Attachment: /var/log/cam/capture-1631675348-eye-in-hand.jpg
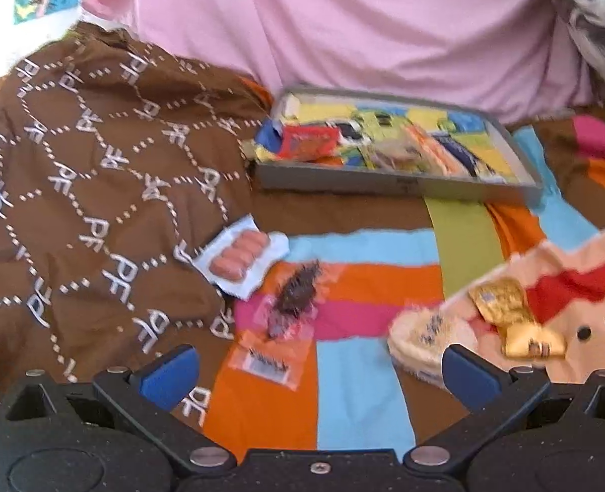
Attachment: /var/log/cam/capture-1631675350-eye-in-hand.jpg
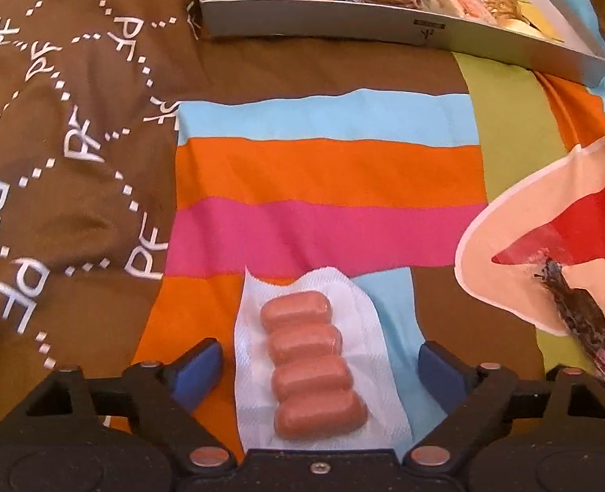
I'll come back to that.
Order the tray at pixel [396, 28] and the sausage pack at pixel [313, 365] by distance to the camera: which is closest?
The closer one is the sausage pack.
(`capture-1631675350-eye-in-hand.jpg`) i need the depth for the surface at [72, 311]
Depth: 14.3 centimetres.
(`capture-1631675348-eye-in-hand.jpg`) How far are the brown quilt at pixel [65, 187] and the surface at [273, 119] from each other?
Close to 29.4 centimetres.
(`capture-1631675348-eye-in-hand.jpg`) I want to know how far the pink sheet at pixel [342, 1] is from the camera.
The pink sheet at pixel [342, 1] sits about 51.9 centimetres away.
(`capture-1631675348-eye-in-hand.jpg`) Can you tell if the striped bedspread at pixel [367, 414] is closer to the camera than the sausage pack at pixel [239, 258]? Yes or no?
yes
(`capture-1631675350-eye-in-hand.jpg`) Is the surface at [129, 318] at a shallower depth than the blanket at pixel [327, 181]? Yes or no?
yes
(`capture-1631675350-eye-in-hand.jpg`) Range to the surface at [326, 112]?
Looks like 22.1 centimetres.
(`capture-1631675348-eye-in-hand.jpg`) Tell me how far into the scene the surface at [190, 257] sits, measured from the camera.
Roughly 32.7 centimetres.
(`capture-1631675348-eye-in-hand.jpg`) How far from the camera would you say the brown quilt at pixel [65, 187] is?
Roughly 30.3 centimetres from the viewpoint.
